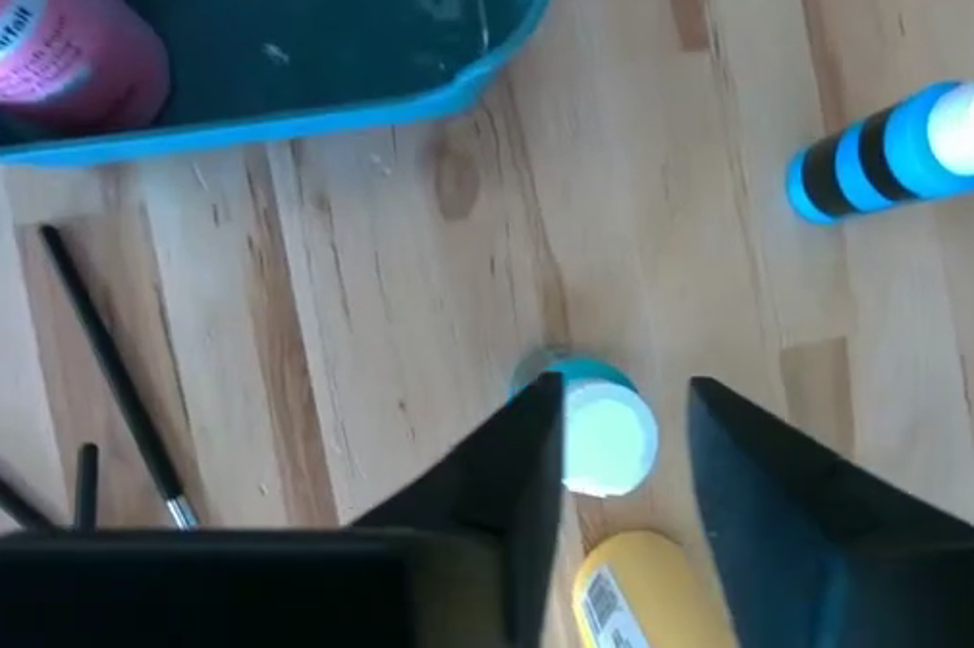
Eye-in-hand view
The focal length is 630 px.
Would the right arm have the shorter reach to the pink squeeze bottle at (56, 51), if arms stood at the photo's left and right edges? No.
From the camera's perspective, if the gripper moves sideways to knock the pink squeeze bottle at (56, 51) aside, is the gripper side closest to the pink squeeze bottle at (56, 51) its left or right? Left.
